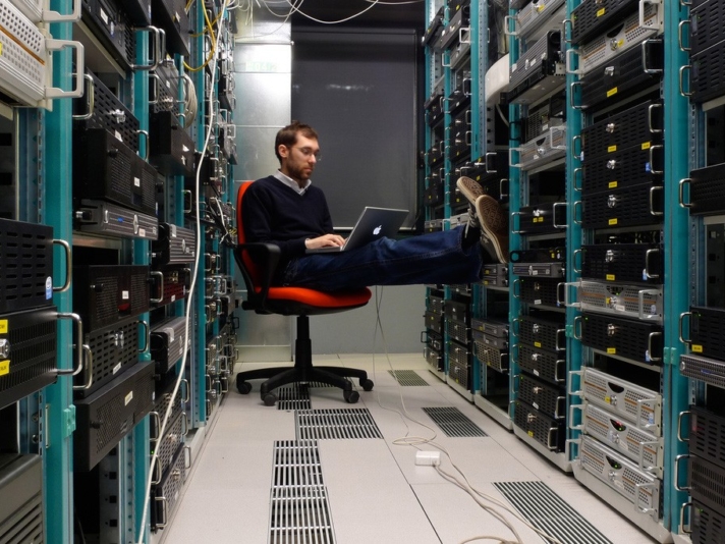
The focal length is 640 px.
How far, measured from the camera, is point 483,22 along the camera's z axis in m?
3.08

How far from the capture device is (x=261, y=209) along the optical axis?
123 inches

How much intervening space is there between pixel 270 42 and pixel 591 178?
308 cm

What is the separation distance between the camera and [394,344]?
478 cm

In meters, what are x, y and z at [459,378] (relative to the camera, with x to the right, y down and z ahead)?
(0.52, 0.57, 3.41)

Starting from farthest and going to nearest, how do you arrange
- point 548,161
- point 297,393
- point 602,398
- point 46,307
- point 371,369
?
point 371,369
point 297,393
point 548,161
point 602,398
point 46,307

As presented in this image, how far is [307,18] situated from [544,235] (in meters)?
3.03

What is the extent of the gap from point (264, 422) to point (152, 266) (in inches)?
50.3

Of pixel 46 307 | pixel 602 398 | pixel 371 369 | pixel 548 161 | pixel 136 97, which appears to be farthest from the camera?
pixel 371 369

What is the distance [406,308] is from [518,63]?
2.56 metres

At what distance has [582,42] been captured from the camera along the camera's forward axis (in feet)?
6.73

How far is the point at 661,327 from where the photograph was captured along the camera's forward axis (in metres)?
1.61

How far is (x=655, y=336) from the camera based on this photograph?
5.28 ft

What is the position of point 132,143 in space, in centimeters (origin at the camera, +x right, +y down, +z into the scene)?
(-54, -31, 152)

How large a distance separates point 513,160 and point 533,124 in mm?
179

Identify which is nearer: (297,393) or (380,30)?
(297,393)

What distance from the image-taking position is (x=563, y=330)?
2129 mm

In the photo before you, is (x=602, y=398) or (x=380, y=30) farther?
(x=380, y=30)

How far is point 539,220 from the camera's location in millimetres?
2334

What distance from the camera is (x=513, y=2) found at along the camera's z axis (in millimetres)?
2641

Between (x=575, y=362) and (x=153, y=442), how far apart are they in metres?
1.31

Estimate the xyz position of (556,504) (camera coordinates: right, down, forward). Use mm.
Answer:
(566, 679, 1868)

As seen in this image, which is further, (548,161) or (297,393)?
(297,393)
